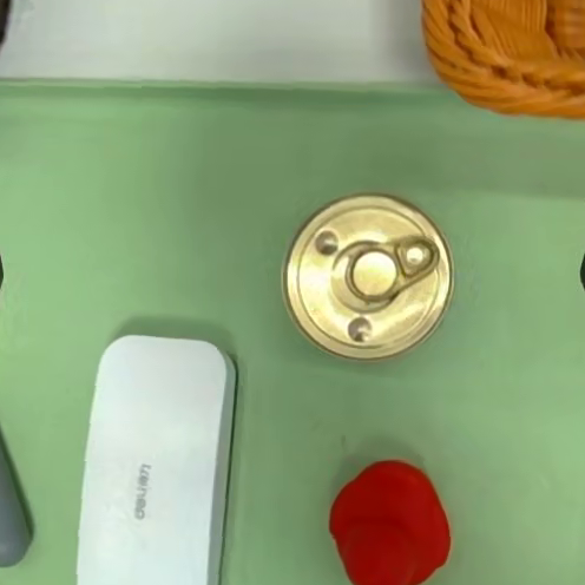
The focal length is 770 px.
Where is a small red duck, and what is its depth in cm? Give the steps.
Pixel: (387, 521)
Endpoints: (339, 555), (439, 500)
Apparent size = √((439 − 339)² + (555 − 500)²) = 114 px
True size ≈ 4.3 cm
Depth = focal length × true size ÷ apparent size = 770 × 4.3 ÷ 114 = 29.0 cm
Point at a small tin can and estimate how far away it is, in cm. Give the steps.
Pixel: (366, 262)
Endpoints: (284, 277), (451, 277)
Apparent size = 451 − 284 = 167 px
True size ≈ 6.3 cm
Depth = focal length × true size ÷ apparent size = 770 × 6.3 ÷ 167 = 29.0 cm
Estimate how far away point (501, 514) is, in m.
0.30
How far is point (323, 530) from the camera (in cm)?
32.3
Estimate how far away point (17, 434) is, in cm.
38.0
